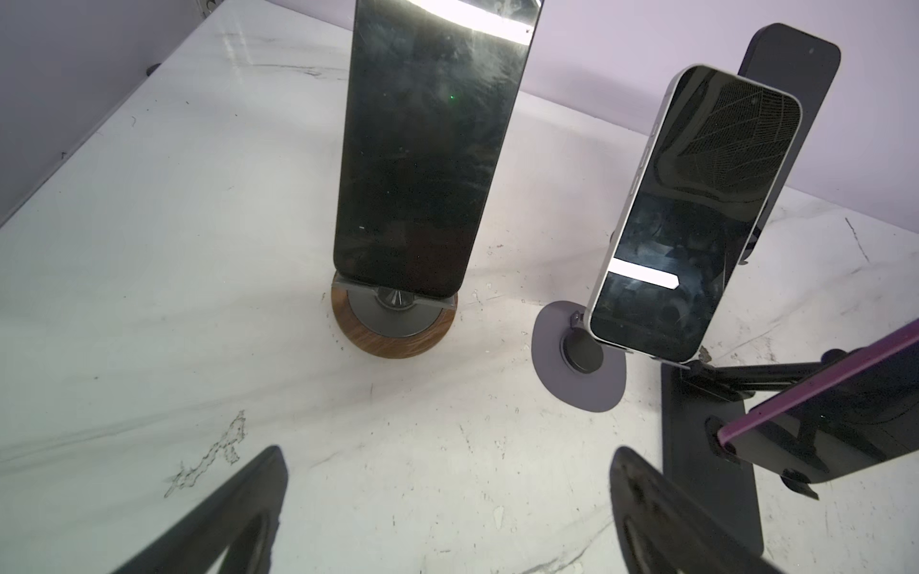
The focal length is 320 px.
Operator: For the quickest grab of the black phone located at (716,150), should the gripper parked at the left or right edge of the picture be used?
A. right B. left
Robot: A
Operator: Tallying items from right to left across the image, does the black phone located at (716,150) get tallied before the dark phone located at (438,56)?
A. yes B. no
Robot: A
